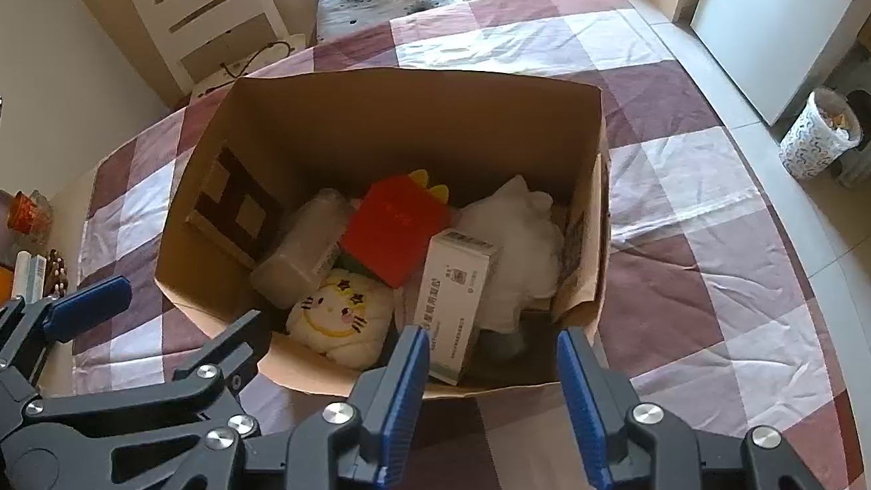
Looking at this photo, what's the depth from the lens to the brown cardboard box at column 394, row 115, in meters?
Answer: 0.238 m or so.
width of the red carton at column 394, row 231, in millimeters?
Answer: About 67 mm.
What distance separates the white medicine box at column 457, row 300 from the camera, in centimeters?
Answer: I'd estimate 23.1 cm.
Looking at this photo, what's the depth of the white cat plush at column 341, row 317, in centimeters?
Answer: 25.0 cm from the camera.
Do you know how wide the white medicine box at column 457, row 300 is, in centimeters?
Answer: The white medicine box at column 457, row 300: about 3.8 cm.
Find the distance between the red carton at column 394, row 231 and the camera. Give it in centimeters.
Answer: About 24.0 cm from the camera.
